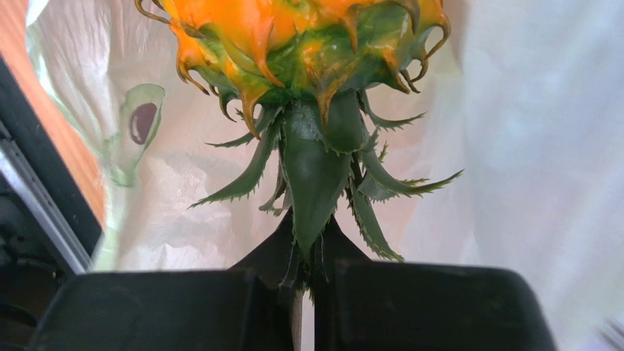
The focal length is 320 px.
Seen from the camera, the pineapple located at (293, 29) lies at a depth of 7.6cm.
A string stretched from point (87, 144) to the pineapple located at (293, 29) would measure 29.9cm.
From the lens, point (359, 47) is about 8.2cm away.
The distance from point (115, 176) to point (359, 47) is 31.6cm.
In this image, the depth of point (115, 176) is roughly 31.6cm.
